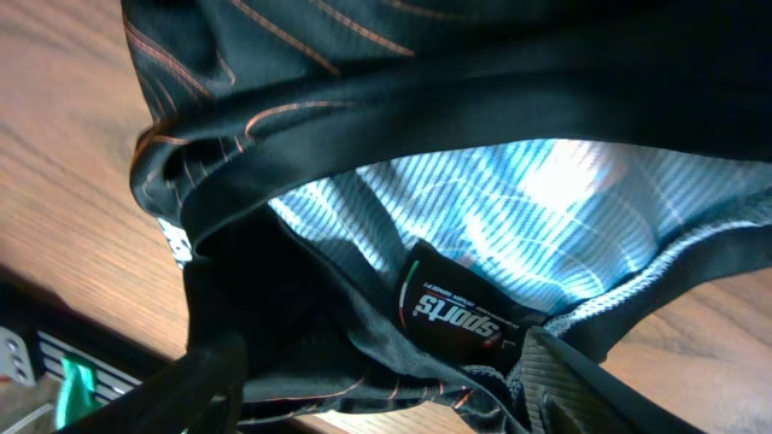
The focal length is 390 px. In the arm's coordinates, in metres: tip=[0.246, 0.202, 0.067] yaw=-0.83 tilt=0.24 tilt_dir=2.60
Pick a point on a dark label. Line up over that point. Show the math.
Dark label: pixel (462, 320)
Spot straight below the gripper: (409, 268)
Offset right in the picture ≈ 0.019 m
Offset up in the picture ≈ -0.021 m
Picture right, in the arm's axes = (cos(yaw), sin(yaw)) = (cos(-0.83), sin(-0.83)) = (0.675, -0.738)
Picture up, in the arm's axes = (-sin(yaw), cos(yaw)) = (0.738, 0.675)
Move = offset right * picture right + offset up * picture up = 0.019 * (0.675, -0.738) + (-0.021) * (0.738, 0.675) = (-0.003, -0.028) m
Goal = tip + move = (0.246, 0.202) + (-0.003, -0.028) = (0.243, 0.174) m
Distance to move = sqrt((-0.003)^2 + (-0.028)^2) = 0.028 m
Lined up before moving (within 0.02 m)? 0.028 >= 0.02, so no
